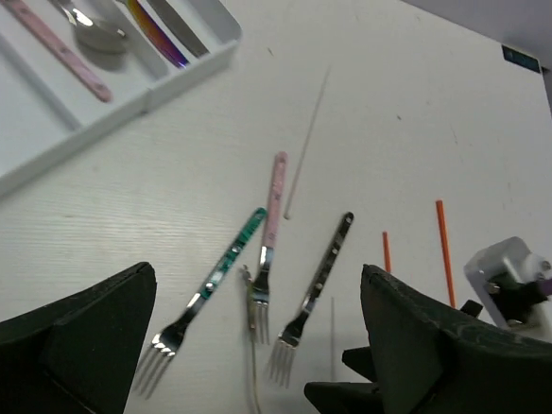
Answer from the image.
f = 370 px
> Left or right: where is the thin handle located at [278, 180] relative to the jaws?
Right!
> Measured only along the gripper's pointing direction, how far away from the fingertips is the tray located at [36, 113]?
Close to 21.1 cm.
> Which way should the end effector shift to line up with the small spoon, left or right?
My answer: left.
